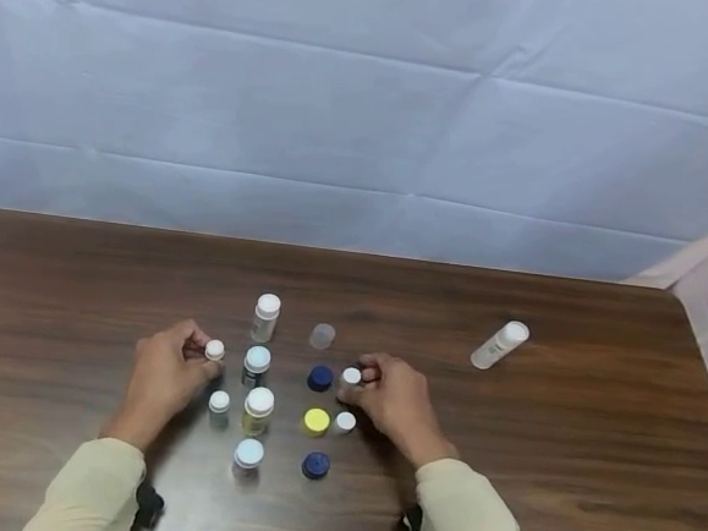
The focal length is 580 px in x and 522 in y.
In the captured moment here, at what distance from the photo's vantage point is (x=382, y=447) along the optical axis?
64.4 cm

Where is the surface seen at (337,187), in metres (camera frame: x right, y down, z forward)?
(-0.019, -0.097, 0.656)

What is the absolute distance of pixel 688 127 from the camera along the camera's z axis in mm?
544

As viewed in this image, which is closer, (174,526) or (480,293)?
(174,526)

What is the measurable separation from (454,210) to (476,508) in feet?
1.150

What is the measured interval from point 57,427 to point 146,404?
153 millimetres

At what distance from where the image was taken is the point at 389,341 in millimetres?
713

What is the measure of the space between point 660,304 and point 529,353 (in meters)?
0.226

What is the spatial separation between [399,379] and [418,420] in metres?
0.052

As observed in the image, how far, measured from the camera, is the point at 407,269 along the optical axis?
2.565 feet

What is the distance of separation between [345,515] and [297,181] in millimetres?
390

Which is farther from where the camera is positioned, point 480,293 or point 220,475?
point 480,293

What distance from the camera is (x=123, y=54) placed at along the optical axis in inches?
18.67

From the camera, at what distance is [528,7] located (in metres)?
0.442

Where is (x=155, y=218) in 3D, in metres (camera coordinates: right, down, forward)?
(-0.252, -0.067, 0.713)

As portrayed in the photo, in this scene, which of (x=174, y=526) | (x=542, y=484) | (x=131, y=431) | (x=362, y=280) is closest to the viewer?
(x=131, y=431)

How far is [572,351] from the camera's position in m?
0.756

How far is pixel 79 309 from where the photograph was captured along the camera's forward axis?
2.191ft

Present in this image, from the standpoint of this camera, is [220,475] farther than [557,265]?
No

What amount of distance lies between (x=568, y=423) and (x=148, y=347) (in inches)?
18.71

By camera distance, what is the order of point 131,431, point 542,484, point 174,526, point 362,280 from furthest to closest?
1. point 362,280
2. point 542,484
3. point 174,526
4. point 131,431

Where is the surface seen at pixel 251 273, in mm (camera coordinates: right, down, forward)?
(-133, 11, 747)

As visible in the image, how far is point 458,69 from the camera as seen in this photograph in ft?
1.619
